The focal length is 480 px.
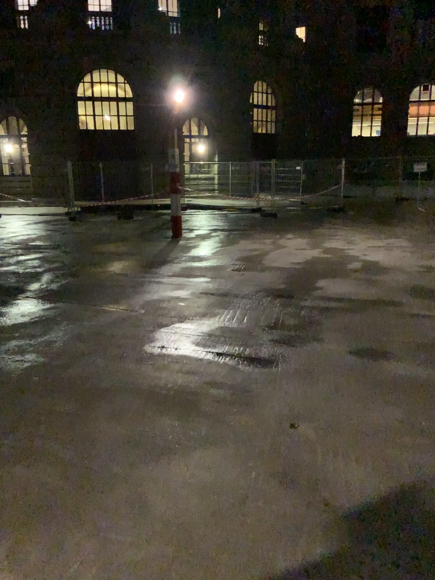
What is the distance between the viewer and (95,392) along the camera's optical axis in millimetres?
3037

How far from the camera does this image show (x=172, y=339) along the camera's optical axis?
13.3ft

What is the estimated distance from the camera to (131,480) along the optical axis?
2148 mm

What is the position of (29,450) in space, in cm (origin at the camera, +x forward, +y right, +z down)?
(238, -92, 82)

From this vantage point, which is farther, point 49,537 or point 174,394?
point 174,394

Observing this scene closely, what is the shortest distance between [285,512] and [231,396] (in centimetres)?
109

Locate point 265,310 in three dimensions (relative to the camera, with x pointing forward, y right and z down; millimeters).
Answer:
(4945, 497, 274)

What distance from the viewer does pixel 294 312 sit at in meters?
4.86

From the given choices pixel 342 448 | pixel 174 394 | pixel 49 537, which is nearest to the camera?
pixel 49 537

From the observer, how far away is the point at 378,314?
4734 millimetres

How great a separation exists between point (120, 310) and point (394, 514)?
350 centimetres

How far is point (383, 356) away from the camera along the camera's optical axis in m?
3.67

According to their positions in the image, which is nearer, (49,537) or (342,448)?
(49,537)

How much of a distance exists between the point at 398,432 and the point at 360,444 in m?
0.26

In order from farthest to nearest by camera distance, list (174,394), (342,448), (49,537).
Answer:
(174,394) → (342,448) → (49,537)

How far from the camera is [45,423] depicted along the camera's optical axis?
264 cm

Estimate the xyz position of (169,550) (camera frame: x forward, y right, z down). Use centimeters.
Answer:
(176, -17, 97)

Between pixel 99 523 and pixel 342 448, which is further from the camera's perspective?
pixel 342 448

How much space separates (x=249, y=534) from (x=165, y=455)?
649mm

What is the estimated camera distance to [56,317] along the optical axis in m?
4.66

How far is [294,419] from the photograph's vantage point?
2.70 m

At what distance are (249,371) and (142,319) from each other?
1.58 m

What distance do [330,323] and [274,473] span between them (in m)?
2.49
